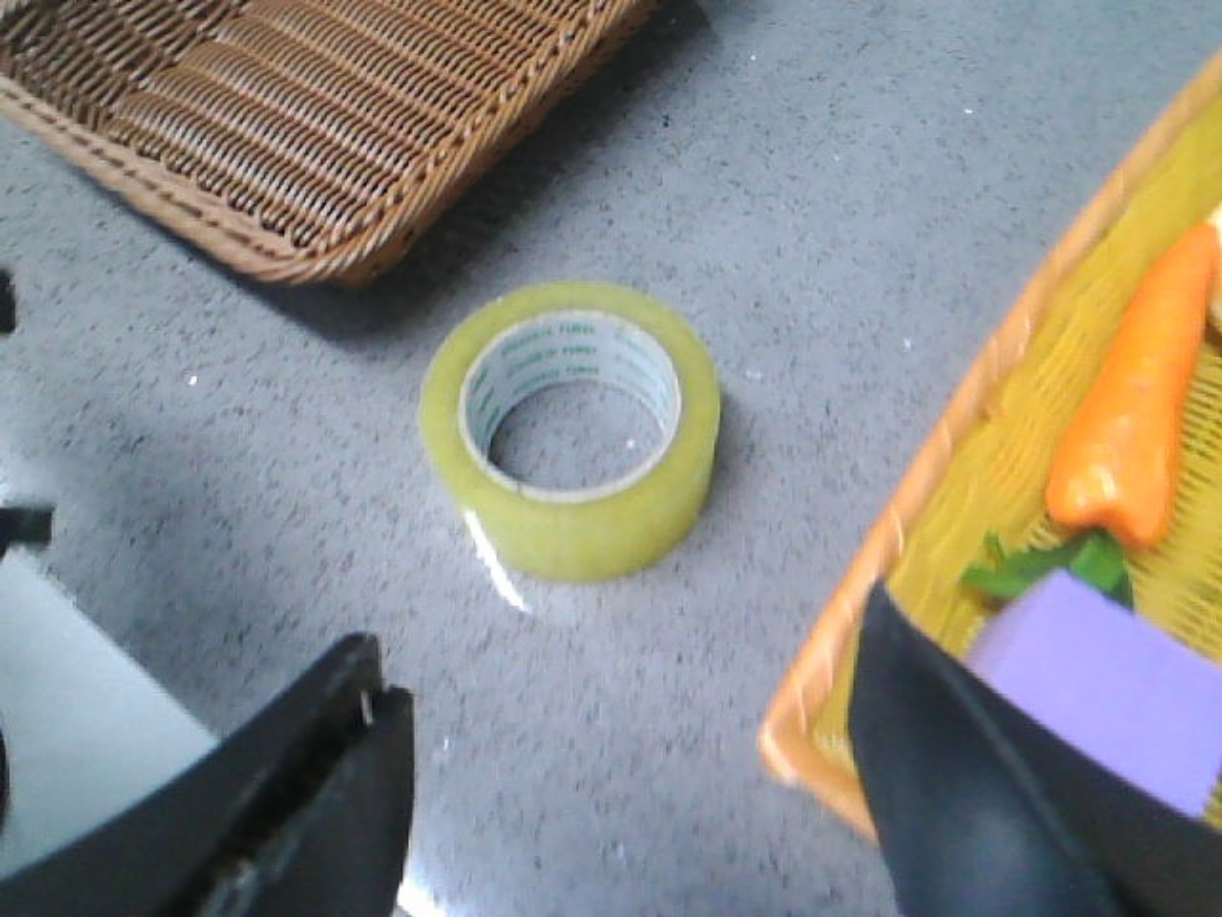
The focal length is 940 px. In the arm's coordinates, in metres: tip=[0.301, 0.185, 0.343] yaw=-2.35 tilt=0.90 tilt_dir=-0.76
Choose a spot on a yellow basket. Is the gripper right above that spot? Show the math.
Yellow basket: pixel (974, 482)
Where the gripper would land: (650, 892)
Offset right in the image ≈ 0.116 m
Offset up in the image ≈ 0.119 m
Image right, in the arm's axes = (cos(yaw), sin(yaw)) = (cos(-2.35), sin(-2.35)) = (-0.703, -0.711)
Image up, in the arm's axes = (-sin(yaw), cos(yaw)) = (0.711, -0.703)
Move = offset right × image right + offset up × image up = 0.116 × (-0.703, -0.711) + 0.119 × (0.711, -0.703) = (0.003, -0.166) m
New position = tip + move = (0.301, 0.185) + (0.003, -0.166) = (0.304, 0.019) m
Length of the move = √(0.003² + (-0.166)²) = 0.166 m
Lined up (within 0.02 m)? 0.166 ≥ 0.02, so no
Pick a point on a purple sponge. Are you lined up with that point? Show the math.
Purple sponge: pixel (1072, 658)
Where the gripper would land: (650, 892)
Offset right in the image ≈ 0.121 m
Offset up in the image ≈ 0.050 m
Image right, in the arm's axes = (cos(yaw), sin(yaw)) = (cos(-2.35), sin(-2.35)) = (-0.703, -0.711)
Image up, in the arm's axes = (-sin(yaw), cos(yaw)) = (0.711, -0.703)
Move = offset right × image right + offset up × image up = 0.121 × (-0.703, -0.711) + 0.050 × (0.711, -0.703) = (-0.050, -0.121) m
New position = tip + move = (0.301, 0.185) + (-0.050, -0.121) = (0.251, 0.064) m
Length of the move = √((-0.050)² + (-0.121)²) = 0.131 m
Lined up (within 0.02 m)? 0.131 ≥ 0.02, so no
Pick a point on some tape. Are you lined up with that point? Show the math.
Tape: pixel (545, 335)
Where the gripper would land: (650, 892)
Offset right in the image ≈ -0.033 m
Offset up in the image ≈ 0.193 m
Image right, in the arm's axes = (cos(yaw), sin(yaw)) = (cos(-2.35), sin(-2.35)) = (-0.703, -0.711)
Image up, in the arm's axes = (-sin(yaw), cos(yaw)) = (0.711, -0.703)
Move = offset right × image right + offset up × image up = -0.033 × (-0.703, -0.711) + 0.193 × (0.711, -0.703) = (0.160, -0.112) m
New position = tip + move = (0.301, 0.185) + (0.160, -0.112) = (0.461, 0.073) m
Length of the move = √(0.160² + (-0.112)²) = 0.195 m
Lined up (within 0.02 m)? 0.195 ≥ 0.02, so no
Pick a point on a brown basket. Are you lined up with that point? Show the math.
Brown basket: pixel (294, 134)
Where the gripper would land: (650, 892)
Offset right in the image ≈ -0.158 m
Offset up in the image ≈ 0.330 m
Image right, in the arm's axes = (cos(yaw), sin(yaw)) = (cos(-2.35), sin(-2.35)) = (-0.703, -0.711)
Image up, in the arm's axes = (-sin(yaw), cos(yaw)) = (0.711, -0.703)
Move = offset right × image right + offset up × image up = -0.158 × (-0.703, -0.711) + 0.330 × (0.711, -0.703) = (0.346, -0.120) m
New position = tip + move = (0.301, 0.185) + (0.346, -0.120) = (0.647, 0.065) m
Length of the move = √(0.346² + (-0.120)²) = 0.366 m
Lined up (within 0.02 m)? 0.366 ≥ 0.02, so no
